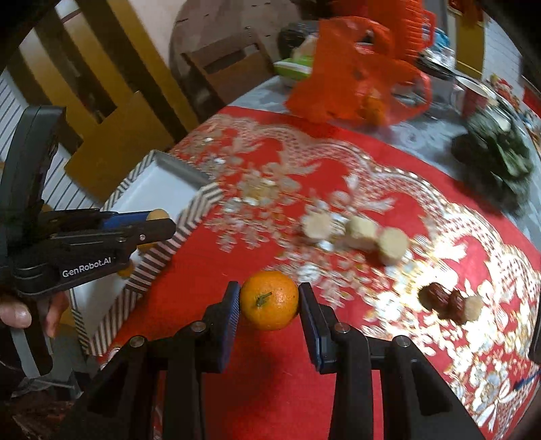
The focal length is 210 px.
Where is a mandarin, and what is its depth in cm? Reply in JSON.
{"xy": [269, 299], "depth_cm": 10.1}
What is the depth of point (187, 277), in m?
0.229
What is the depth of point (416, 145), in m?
0.240
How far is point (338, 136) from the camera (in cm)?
27.4
